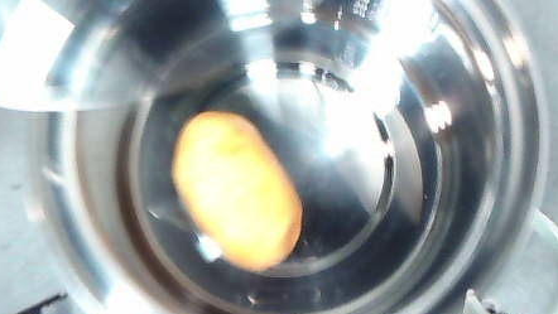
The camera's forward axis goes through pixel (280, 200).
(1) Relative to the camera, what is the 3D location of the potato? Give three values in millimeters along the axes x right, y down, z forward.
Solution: (-22, 4, 281)
